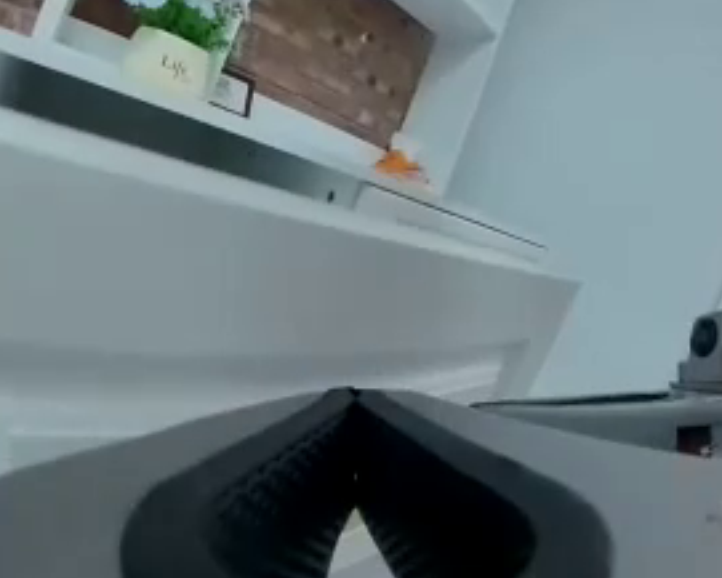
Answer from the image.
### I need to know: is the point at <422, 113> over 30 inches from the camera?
yes

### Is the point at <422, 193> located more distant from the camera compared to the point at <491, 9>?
no

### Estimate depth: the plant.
16.6 inches

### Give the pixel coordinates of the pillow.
not visible

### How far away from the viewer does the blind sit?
blind not visible

